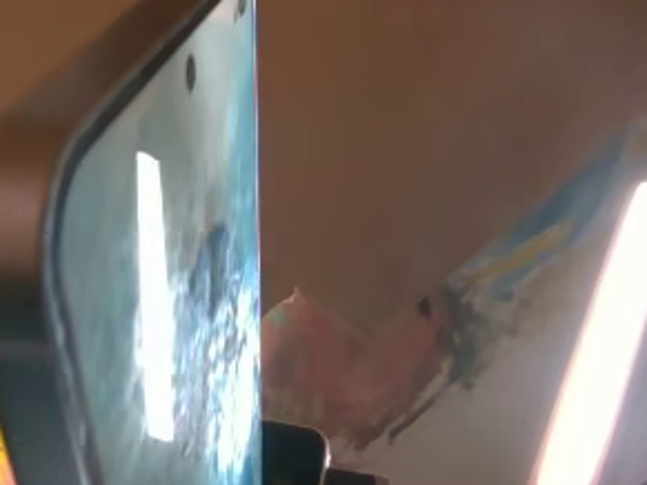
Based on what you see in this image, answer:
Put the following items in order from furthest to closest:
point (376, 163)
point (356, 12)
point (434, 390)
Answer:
1. point (434, 390)
2. point (376, 163)
3. point (356, 12)

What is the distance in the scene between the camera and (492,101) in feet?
2.956

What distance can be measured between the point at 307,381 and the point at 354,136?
2219 mm

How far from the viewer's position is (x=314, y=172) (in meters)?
0.919

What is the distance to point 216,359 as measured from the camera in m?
0.098

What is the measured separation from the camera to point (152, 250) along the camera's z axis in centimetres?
6.4

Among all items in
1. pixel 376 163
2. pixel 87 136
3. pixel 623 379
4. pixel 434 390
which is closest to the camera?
pixel 87 136

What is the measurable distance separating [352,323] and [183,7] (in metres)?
0.950

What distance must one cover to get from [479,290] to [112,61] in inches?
114.58

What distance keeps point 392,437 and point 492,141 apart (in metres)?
2.287

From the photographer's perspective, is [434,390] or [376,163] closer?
[376,163]

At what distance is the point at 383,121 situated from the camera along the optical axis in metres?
0.899

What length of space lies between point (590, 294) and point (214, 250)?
270.0 cm

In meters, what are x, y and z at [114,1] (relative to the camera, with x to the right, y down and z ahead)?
(-0.242, -0.281, 0.821)

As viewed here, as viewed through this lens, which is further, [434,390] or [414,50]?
[434,390]

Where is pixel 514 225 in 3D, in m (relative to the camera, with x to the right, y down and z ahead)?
(0.235, -0.020, 0.965)

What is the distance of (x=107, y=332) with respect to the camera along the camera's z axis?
5.4 cm

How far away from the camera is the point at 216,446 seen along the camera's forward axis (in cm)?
10.3

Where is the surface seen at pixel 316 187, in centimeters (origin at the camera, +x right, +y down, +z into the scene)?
(-1.1, -6.8, 92.7)

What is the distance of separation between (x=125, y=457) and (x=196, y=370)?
0.085ft

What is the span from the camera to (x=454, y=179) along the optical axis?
0.934m

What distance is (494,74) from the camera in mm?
888

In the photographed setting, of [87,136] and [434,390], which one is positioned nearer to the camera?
[87,136]
